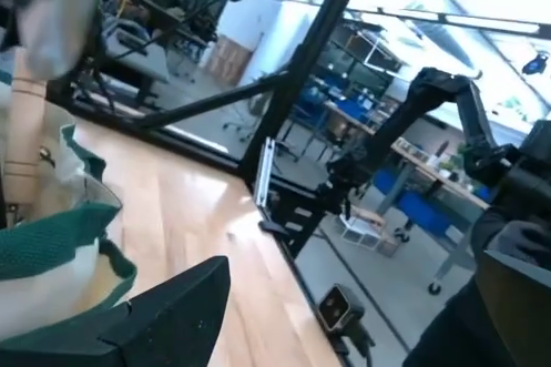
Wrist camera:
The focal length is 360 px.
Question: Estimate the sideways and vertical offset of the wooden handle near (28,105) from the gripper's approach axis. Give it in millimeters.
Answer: 180 mm left, 38 mm up

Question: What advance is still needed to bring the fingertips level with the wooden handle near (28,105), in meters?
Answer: 0.118 m

